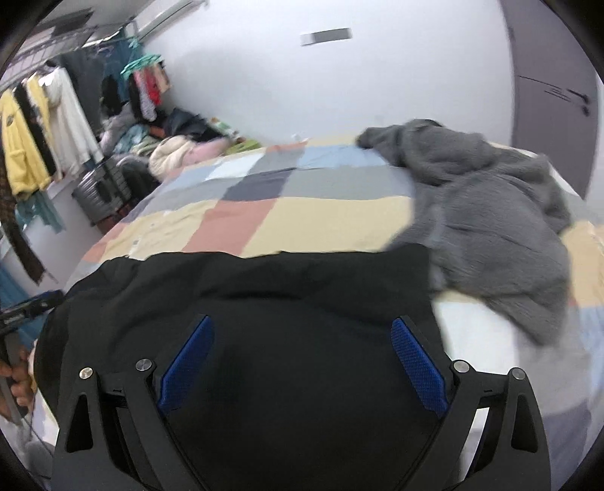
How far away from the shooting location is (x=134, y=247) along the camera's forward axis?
532 mm

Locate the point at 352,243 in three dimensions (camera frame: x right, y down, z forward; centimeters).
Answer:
(8.5, -1.6, 37.1)

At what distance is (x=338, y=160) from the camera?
60.8cm

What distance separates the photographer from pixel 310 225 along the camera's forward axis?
43.2cm

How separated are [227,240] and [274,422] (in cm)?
39.6

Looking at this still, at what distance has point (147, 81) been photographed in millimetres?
1018

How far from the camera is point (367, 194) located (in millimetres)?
460

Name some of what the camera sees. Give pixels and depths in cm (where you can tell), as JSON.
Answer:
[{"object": "fluffy grey garment", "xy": [487, 212], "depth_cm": 23.1}, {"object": "black garment", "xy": [265, 287], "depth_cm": 18.7}, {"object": "clothes rail", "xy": [90, 45]}]

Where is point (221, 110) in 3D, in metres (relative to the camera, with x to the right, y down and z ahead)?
(-0.623, -1.133, 1.521)

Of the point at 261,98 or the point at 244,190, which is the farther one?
the point at 261,98

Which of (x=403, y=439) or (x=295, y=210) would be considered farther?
(x=295, y=210)

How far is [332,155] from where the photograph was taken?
649mm

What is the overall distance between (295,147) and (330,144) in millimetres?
131

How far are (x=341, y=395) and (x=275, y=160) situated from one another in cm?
71.0

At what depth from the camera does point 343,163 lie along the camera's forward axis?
590 millimetres

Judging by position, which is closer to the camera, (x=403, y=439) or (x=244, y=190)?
(x=403, y=439)

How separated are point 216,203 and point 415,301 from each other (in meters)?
0.555

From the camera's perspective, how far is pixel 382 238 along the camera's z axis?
36.0 centimetres
